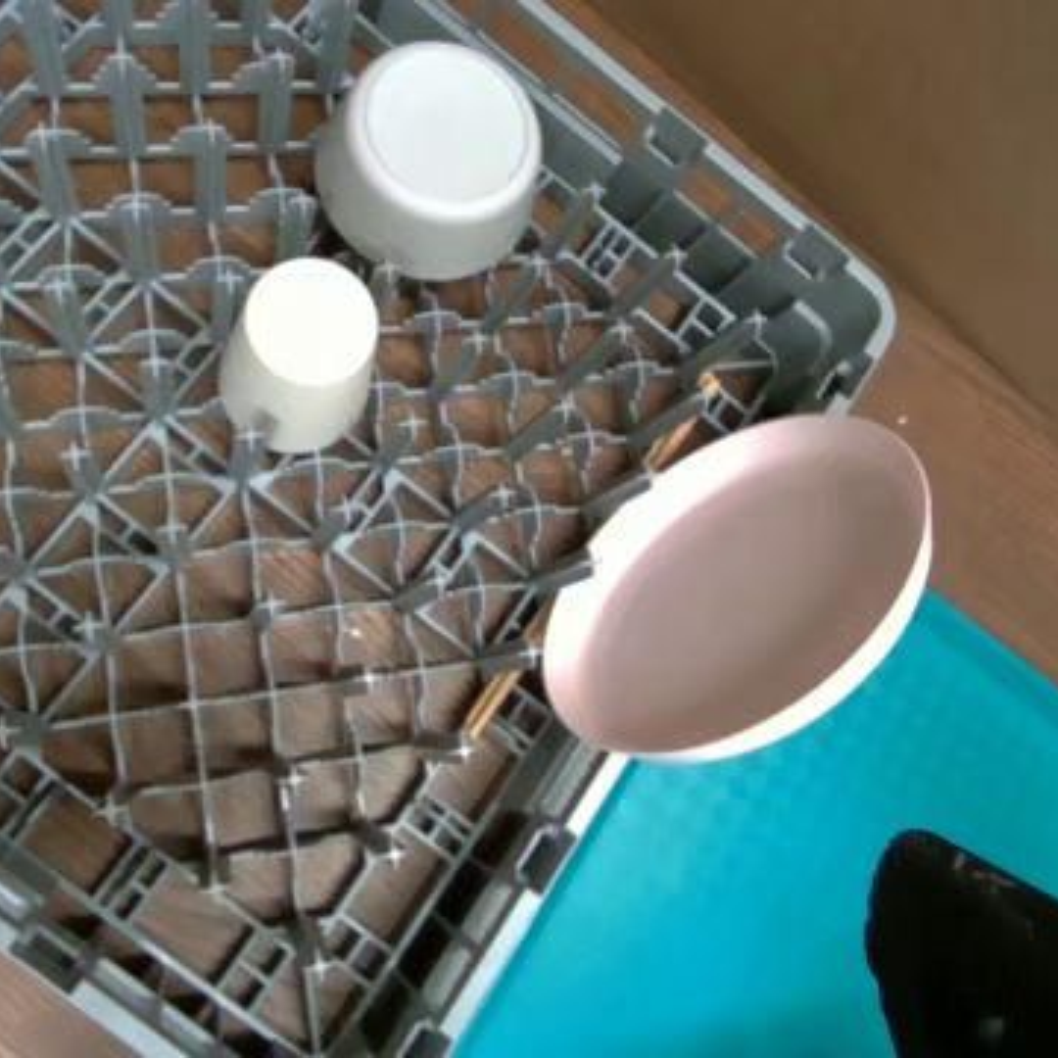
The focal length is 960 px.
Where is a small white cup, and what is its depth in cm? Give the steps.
Location: (430, 133)
Endpoints: (338, 112), (530, 208)
Apparent span = √((530 − 338)² + (208 − 112)²) = 215 px
True span ≈ 10.3 cm
Distance = focal length × true span ÷ apparent span = 960 × 10.3 ÷ 215 = 46.0 cm
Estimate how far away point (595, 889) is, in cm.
50.6
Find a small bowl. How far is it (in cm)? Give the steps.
Location: (739, 615)
Endpoints: (576, 733), (913, 453)
Apparent span = √((913 − 576)² + (733 − 453)²) = 438 px
True span ≈ 18.0 cm
Distance = focal length × true span ÷ apparent span = 960 × 18.0 ÷ 438 = 39.5 cm
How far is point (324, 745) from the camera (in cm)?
48.8
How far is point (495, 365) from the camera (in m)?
0.544
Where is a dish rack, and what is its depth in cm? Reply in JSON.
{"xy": [195, 797], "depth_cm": 47.0}
